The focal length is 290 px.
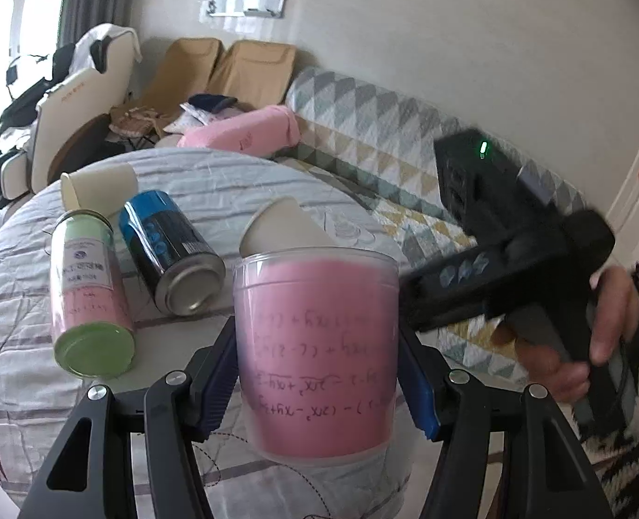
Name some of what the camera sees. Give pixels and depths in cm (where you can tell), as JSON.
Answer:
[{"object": "pink plastic cup", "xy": [317, 351], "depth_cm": 8.0}, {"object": "patterned sofa", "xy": [391, 146], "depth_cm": 114.7}, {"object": "blue can", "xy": [168, 253], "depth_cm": 18.8}, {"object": "green-and-pink bottle", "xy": [89, 295], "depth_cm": 13.9}, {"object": "round table", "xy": [10, 360]}]

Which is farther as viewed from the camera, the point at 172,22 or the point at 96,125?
the point at 172,22

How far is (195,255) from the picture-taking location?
193 mm

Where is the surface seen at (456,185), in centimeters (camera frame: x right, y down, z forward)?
(8.6, -4.5, 16.1)

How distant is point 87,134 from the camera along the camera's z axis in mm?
1180

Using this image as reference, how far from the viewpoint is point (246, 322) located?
88mm

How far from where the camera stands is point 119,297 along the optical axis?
0.164 meters

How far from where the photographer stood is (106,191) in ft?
0.800

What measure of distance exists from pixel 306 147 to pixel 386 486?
131.8cm

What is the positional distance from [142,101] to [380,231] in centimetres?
209.3

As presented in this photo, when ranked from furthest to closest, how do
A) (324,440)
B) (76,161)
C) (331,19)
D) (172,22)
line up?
(172,22) → (76,161) → (331,19) → (324,440)

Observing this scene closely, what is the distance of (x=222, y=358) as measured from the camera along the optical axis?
0.086 metres

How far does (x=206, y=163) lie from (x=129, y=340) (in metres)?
0.325

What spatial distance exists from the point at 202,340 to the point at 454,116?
53.67 inches

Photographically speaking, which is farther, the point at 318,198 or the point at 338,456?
the point at 318,198

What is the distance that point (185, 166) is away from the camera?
1.266 feet

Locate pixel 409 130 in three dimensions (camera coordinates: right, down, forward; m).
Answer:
(0.393, -0.553, 1.104)

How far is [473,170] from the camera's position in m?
0.141
